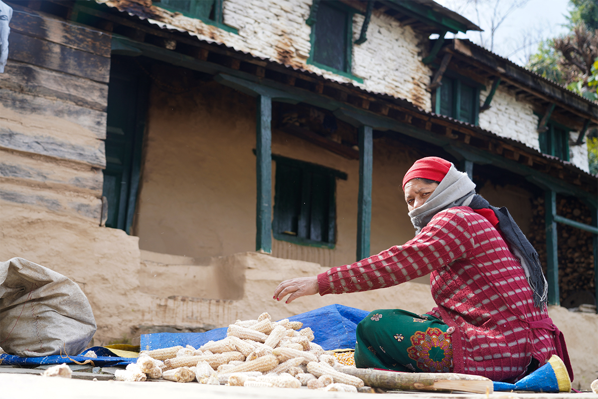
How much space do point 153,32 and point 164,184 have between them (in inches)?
91.6

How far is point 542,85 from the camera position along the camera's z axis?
1151cm

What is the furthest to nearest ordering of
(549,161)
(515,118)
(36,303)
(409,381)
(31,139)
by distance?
(515,118) → (549,161) → (31,139) → (36,303) → (409,381)

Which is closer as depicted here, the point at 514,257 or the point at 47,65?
the point at 514,257

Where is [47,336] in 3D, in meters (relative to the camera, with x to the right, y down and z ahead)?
(-1.48, 0.81, 2.95)

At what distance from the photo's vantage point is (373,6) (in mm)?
9477

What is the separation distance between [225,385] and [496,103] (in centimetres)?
1076

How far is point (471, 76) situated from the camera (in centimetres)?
1086

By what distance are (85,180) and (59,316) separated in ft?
7.16

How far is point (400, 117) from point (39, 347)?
19.1 ft

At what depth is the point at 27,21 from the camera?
5023 mm

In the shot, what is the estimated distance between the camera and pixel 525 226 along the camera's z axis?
11.3m

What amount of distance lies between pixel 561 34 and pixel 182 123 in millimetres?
18820

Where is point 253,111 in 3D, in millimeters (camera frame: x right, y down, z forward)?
(-733, -1406, 8062)

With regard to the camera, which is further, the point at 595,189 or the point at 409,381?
the point at 595,189

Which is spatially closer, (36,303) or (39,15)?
(36,303)

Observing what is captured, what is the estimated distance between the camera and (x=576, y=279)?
1116cm

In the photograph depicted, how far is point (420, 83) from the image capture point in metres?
10.3

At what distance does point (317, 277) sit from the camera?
2447 mm

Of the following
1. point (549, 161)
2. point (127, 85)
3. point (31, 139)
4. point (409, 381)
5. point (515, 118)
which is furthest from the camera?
point (515, 118)

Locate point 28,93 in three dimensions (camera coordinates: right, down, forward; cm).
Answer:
(-263, -103, 487)

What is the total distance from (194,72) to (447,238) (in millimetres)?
5854

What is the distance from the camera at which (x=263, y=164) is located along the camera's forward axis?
6.18 metres
